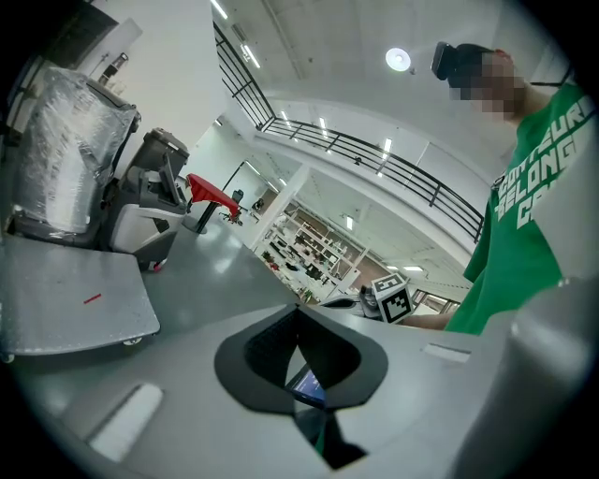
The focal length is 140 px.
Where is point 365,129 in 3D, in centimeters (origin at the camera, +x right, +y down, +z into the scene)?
(268.4, -431.7, 457.5)

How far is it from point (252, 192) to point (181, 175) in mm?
3381

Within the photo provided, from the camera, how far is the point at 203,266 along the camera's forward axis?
5.201ft

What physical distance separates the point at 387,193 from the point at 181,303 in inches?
131.93

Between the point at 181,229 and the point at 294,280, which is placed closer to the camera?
the point at 181,229

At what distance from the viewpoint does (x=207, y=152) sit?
4047mm

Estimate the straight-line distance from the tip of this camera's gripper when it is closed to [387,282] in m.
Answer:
0.235

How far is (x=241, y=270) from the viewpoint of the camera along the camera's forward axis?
2162 millimetres

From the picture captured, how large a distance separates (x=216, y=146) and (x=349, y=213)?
5.371 m

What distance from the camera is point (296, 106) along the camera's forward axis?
18.449 feet

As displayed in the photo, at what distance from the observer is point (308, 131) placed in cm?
360.4

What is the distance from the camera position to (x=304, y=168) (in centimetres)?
307.7

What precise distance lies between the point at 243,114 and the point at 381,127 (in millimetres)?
4791

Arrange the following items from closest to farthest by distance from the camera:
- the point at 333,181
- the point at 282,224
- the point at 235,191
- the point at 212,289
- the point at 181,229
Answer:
the point at 212,289, the point at 181,229, the point at 333,181, the point at 282,224, the point at 235,191

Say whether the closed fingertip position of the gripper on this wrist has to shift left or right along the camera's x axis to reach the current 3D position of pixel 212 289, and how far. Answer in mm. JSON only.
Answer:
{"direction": "left", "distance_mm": 952}

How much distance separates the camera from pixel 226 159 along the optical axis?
481.1 centimetres

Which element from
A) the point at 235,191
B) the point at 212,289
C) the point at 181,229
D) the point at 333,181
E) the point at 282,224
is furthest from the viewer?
the point at 235,191

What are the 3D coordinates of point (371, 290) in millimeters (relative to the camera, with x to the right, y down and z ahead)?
(159, 118, 280)

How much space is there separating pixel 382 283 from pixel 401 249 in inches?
197.64

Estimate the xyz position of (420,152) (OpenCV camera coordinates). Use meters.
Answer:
(4.445, -3.061, 3.746)

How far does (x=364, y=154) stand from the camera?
2934 millimetres

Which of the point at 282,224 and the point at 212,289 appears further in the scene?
the point at 282,224

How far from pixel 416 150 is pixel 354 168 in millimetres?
3835

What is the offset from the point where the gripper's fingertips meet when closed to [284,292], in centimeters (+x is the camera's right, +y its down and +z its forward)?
(-28.2, 99.6, 244.0)

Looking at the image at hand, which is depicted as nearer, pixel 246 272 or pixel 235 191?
pixel 246 272

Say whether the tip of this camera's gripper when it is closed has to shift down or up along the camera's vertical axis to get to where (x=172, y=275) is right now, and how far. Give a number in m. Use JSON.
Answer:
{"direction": "down", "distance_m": 0.325}

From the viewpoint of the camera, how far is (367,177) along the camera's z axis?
2.471 m
